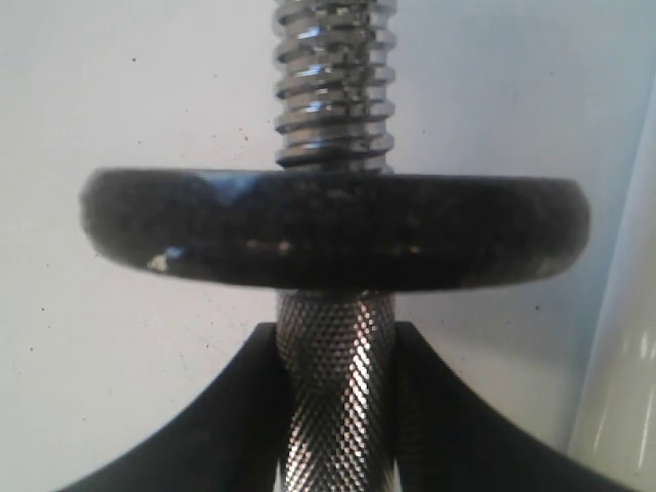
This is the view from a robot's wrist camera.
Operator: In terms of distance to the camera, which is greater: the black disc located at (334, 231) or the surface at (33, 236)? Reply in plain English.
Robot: Between the black disc located at (334, 231) and the surface at (33, 236), the more distant from the lens is the surface at (33, 236).
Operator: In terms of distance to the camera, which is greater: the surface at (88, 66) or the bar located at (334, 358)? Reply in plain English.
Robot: Between the surface at (88, 66) and the bar located at (334, 358), the more distant from the lens is the surface at (88, 66).
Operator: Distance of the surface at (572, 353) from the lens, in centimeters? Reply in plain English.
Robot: The surface at (572, 353) sits 14.8 centimeters from the camera.
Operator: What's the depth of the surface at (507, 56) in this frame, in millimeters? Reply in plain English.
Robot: The camera sees the surface at (507, 56) at a depth of 157 millimeters.
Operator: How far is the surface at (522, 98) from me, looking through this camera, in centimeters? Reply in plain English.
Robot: From the viewpoint of this photo, the surface at (522, 98) is 15.4 centimeters away.
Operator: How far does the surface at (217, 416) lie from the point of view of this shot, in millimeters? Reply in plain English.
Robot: Seen from the camera, the surface at (217, 416) lies at a depth of 78 millimeters.
